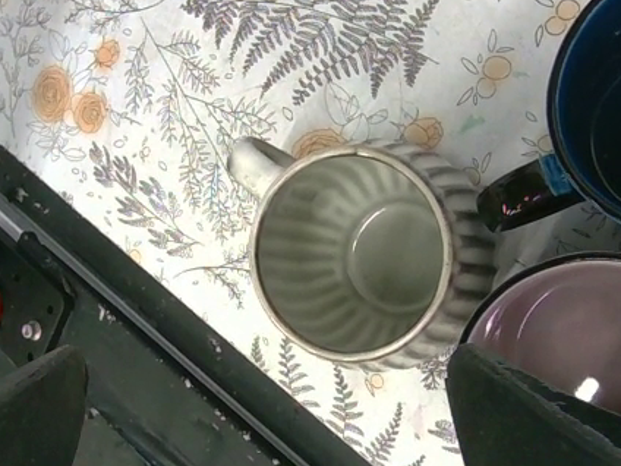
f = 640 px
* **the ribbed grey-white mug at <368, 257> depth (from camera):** 323 mm.
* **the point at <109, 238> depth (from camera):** 418 mm.
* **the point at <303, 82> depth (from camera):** 350 mm.
